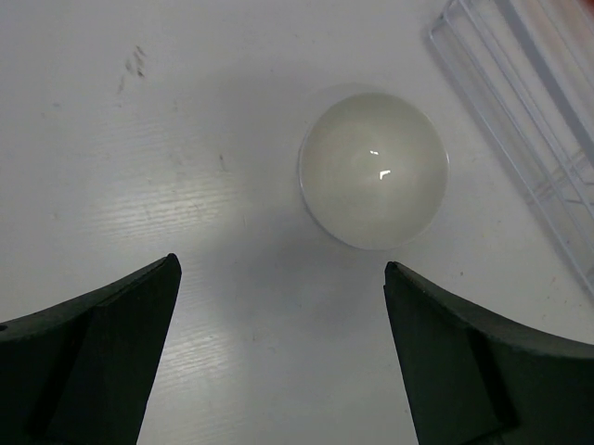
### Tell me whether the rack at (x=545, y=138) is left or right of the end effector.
Hmm, right.

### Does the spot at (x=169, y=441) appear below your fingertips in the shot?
Yes.

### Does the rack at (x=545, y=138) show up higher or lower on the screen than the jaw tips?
The rack at (x=545, y=138) is higher in the picture.

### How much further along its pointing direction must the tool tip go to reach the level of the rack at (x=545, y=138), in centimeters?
It's 22.0 centimeters.

